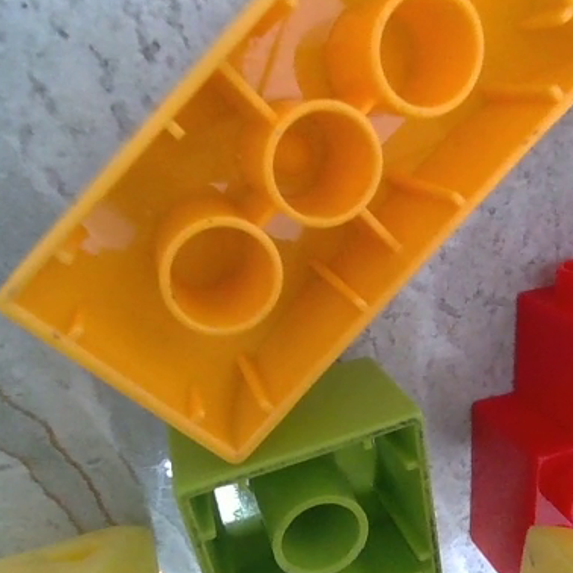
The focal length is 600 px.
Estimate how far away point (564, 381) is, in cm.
9.3
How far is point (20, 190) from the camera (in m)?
0.073
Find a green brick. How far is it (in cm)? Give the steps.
Position in the image: (314, 538)
Edges: (198, 553), (434, 525)
Apparent size = sqrt((434 - 198)**2 + (553 - 525)**2) = 238 px
True size ~ 3.2 cm
Depth = focal length * true size / apparent size = 600 * 3.2 / 238 = 8.1 cm
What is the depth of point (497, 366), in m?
0.105
